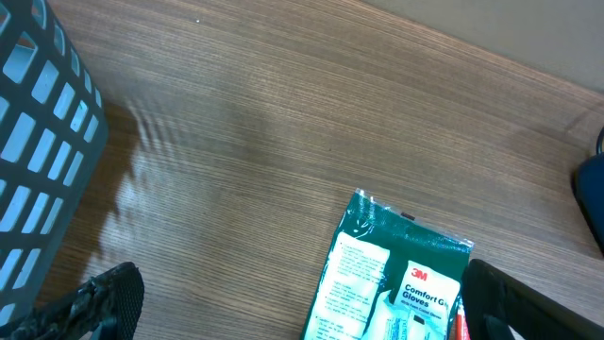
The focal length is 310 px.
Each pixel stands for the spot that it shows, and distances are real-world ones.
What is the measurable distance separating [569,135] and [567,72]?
0.09 meters

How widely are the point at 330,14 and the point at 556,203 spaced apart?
0.35m

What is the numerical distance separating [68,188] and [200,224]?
0.11 meters

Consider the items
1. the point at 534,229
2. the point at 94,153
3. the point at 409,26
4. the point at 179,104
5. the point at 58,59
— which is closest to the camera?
the point at 58,59

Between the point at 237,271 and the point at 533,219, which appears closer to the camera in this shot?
the point at 237,271

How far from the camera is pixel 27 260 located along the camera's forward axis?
8.01 inches

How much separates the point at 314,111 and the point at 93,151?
8.42 inches

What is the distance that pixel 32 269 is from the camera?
21.6 centimetres

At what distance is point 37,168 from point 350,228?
0.24 meters

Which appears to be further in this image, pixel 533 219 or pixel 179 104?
pixel 533 219

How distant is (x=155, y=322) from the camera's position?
257mm

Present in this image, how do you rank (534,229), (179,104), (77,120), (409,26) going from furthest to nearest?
(409,26) → (534,229) → (179,104) → (77,120)

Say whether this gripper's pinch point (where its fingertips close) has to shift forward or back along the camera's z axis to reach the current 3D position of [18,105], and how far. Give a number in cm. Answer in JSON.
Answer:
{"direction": "forward", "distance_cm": 6.3}

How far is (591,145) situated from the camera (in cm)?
39.3

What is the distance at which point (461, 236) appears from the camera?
0.33 m

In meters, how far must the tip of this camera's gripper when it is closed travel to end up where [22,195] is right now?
0.18

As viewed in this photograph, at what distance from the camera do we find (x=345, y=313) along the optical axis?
0.896 feet

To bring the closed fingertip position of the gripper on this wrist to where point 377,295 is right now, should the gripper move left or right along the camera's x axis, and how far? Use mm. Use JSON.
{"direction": "right", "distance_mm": 69}

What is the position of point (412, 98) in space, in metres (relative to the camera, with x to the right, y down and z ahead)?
(0.132, -0.087, 0.366)

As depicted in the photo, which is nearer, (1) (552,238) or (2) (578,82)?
(1) (552,238)

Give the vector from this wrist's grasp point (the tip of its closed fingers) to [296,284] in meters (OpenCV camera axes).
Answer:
(-0.005, 0.072, 0.189)

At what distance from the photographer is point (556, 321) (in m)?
0.06

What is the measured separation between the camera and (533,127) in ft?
1.26

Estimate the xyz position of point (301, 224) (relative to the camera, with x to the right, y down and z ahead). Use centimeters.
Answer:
(-0.1, 5.2, 30.1)

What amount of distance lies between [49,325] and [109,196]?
0.25 metres

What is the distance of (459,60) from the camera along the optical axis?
1.296 feet

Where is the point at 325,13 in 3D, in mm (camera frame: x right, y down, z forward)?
(28, -196, 380)
